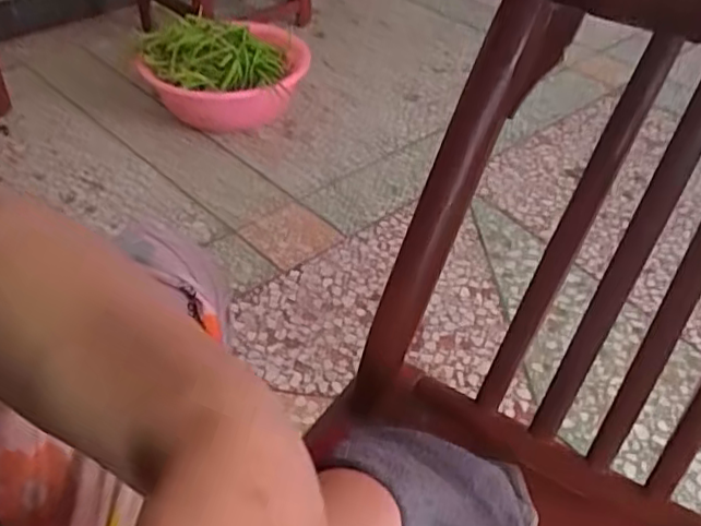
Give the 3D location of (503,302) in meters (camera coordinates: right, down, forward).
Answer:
(0.262, 0.068, 1.161)

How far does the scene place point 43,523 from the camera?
1.422ft

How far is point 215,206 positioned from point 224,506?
1182 millimetres

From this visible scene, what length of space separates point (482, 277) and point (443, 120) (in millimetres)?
528

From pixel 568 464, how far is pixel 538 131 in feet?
3.87

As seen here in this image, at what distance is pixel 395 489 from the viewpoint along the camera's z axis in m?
0.39

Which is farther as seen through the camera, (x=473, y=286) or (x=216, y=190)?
(x=216, y=190)

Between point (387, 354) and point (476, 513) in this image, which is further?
point (387, 354)

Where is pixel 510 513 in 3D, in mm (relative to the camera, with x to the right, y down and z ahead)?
(119, 187, 503)

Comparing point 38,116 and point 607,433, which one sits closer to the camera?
point 607,433

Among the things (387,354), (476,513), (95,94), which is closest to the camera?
(476,513)

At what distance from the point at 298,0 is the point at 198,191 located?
0.73 m

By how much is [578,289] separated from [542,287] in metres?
0.73

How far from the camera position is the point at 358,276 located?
3.882 feet

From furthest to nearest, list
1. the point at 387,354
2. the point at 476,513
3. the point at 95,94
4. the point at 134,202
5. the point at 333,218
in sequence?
the point at 95,94 → the point at 134,202 → the point at 333,218 → the point at 387,354 → the point at 476,513

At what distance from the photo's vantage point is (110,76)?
63.80 inches

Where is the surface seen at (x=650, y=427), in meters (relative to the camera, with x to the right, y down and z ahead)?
(0.442, 0.242, 0.993)

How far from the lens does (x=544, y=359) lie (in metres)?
1.08

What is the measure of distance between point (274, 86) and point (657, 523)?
43.70 inches

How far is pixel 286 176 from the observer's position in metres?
1.38

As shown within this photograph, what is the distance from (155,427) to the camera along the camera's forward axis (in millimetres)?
201

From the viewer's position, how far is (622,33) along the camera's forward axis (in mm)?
2030

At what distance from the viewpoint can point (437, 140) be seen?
1593 mm
